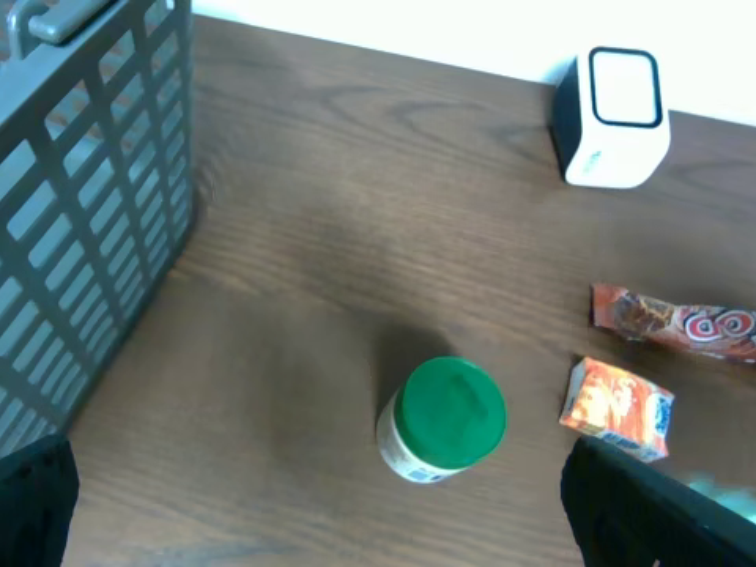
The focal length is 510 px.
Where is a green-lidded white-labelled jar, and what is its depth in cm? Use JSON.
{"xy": [443, 422], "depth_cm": 30.7}
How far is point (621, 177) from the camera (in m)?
0.505
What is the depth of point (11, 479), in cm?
8.0
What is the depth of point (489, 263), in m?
0.462
